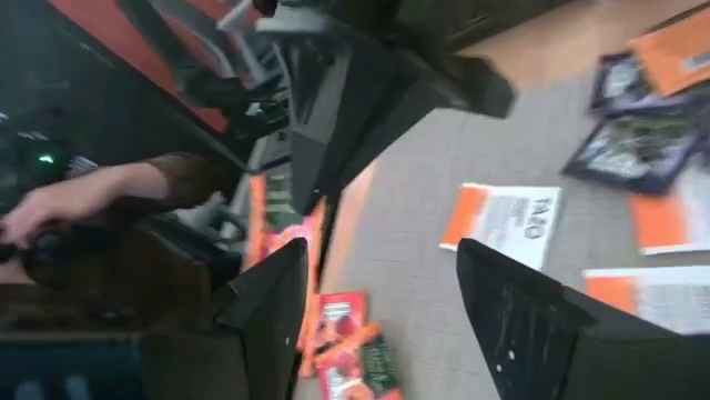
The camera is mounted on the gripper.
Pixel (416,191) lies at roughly 0.37 metres from the camera.
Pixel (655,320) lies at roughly 0.20 metres from the camera.
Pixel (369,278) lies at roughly 0.34 metres from the camera.
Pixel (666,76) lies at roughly 0.26 metres from the camera.
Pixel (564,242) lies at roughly 0.25 metres from the camera.
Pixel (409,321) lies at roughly 0.29 metres from the camera.
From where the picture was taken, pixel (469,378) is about 0.24 metres away.
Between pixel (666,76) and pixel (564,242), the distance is 0.14 metres.
